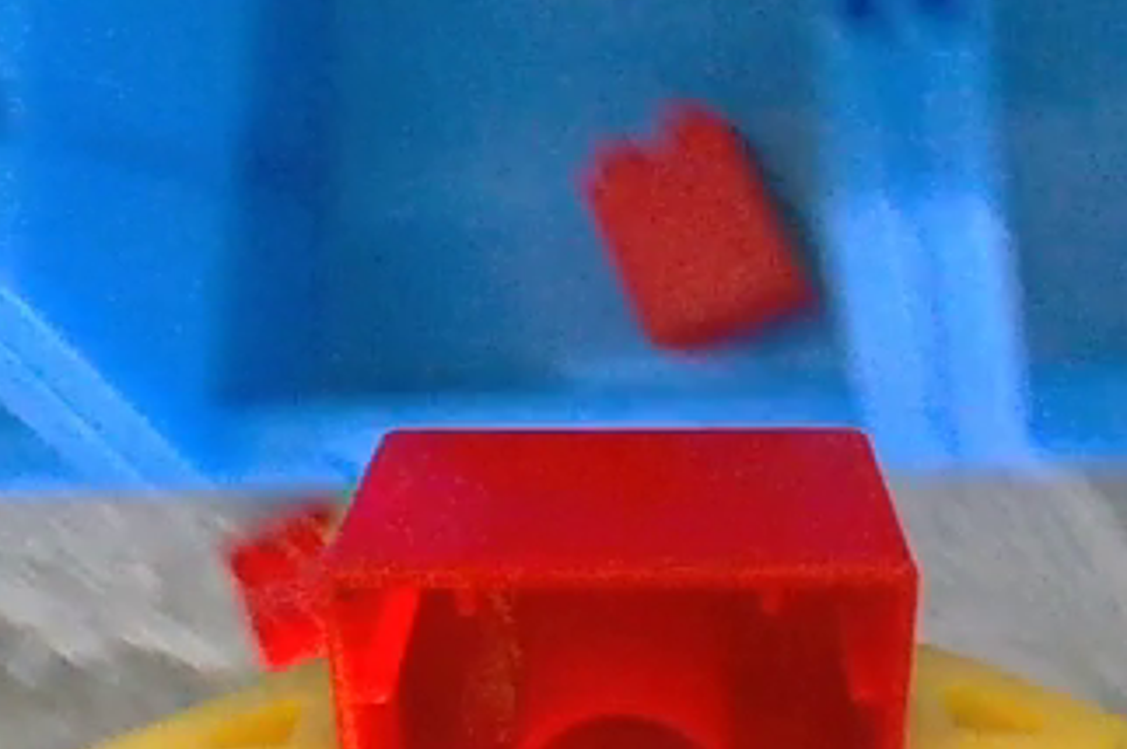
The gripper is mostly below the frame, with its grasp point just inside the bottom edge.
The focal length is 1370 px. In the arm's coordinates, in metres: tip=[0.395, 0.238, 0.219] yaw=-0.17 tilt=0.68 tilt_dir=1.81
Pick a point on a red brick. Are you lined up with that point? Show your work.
Red brick: pixel (628, 701)
Going straight down, the gripper lands at: (615, 729)
Gap right in the picture ≈ 0.011 m
Gap up in the picture ≈ 0.008 m
Picture right, in the arm's axes = (cos(yaw), sin(yaw)) = (cos(-0.17), sin(-0.17)) = (0.986, -0.169)
Picture up, in the arm's axes = (-sin(yaw), cos(yaw)) = (0.169, 0.986)
Move = gap right × picture right + gap up × picture up = 0.011 × (0.986, -0.169) + 0.008 × (0.169, 0.986) = (0.012, 0.006) m
New position = tip + move = (0.395, 0.238) + (0.012, 0.006) = (0.407, 0.244) m
Length of the move = √(0.012² + 0.006²) = 0.013 m
Lined up (within 0.02 m)? 0.013 < 0.02, so yes
